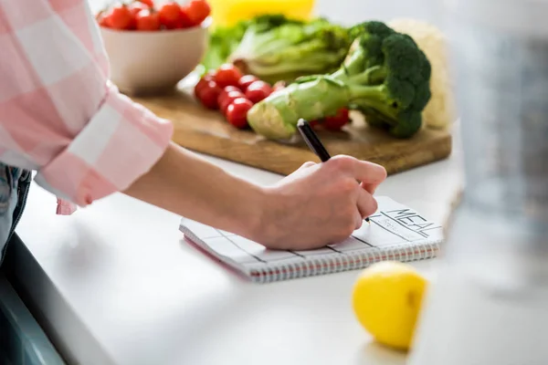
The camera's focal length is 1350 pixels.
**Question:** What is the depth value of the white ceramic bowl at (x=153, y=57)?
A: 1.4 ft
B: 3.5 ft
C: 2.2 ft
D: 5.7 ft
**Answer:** D

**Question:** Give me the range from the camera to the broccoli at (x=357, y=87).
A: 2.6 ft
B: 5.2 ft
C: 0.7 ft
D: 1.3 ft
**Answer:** B

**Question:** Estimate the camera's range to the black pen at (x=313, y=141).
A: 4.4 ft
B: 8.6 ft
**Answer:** A

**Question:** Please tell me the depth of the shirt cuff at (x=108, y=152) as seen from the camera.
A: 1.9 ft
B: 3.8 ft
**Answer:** B

